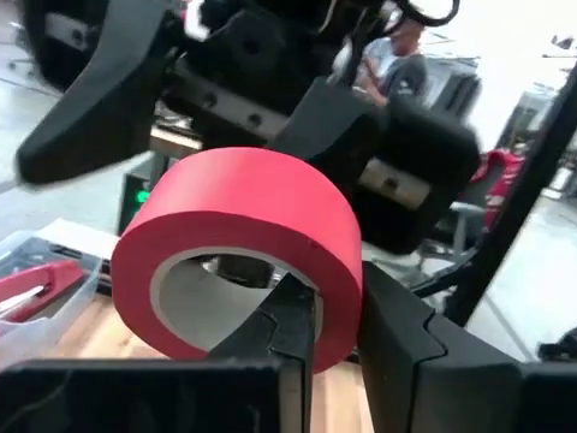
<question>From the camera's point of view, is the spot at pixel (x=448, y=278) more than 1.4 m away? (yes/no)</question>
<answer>No.</answer>
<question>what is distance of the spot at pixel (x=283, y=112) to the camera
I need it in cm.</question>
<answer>The spot at pixel (x=283, y=112) sits about 16.5 cm away.</answer>
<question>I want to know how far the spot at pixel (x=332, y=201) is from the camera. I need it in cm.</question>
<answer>The spot at pixel (x=332, y=201) sits about 9.2 cm away.</answer>
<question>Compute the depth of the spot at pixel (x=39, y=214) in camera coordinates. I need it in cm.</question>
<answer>It's roughly 249.5 cm from the lens.</answer>
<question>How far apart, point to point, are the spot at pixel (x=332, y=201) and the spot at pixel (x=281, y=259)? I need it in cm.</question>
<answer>~2.0 cm</answer>
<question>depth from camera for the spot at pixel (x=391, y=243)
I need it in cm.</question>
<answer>17.0 cm from the camera.</answer>
